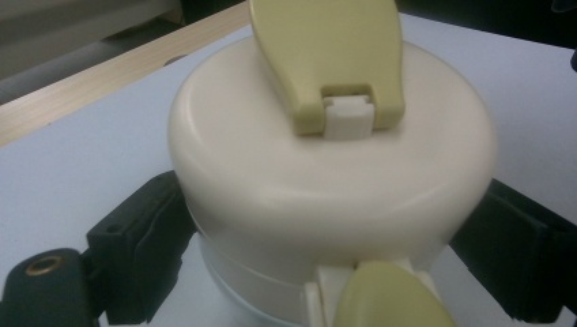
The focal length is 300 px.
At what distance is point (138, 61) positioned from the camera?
35.1 centimetres

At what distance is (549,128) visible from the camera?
0.242m

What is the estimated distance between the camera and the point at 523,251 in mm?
67

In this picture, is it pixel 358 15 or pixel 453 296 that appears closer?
pixel 358 15

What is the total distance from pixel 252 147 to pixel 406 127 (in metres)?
0.033

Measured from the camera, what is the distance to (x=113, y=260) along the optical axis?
0.208ft

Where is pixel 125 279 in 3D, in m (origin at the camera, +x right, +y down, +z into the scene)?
(-0.036, 0.026, 0.064)

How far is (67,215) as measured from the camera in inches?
7.14

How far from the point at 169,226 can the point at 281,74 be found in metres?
0.048

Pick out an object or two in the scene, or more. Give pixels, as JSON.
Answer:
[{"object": "yellow-green button", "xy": [388, 292]}]

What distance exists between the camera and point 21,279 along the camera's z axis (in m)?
0.056

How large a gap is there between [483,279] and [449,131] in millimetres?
45

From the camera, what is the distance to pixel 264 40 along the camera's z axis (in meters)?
0.062

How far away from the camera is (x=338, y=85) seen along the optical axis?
0.059m

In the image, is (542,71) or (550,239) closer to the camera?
(550,239)

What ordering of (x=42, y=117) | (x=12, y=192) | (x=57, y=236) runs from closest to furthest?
(x=57, y=236)
(x=12, y=192)
(x=42, y=117)

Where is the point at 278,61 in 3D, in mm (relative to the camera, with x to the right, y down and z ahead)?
(-2, -21, 60)
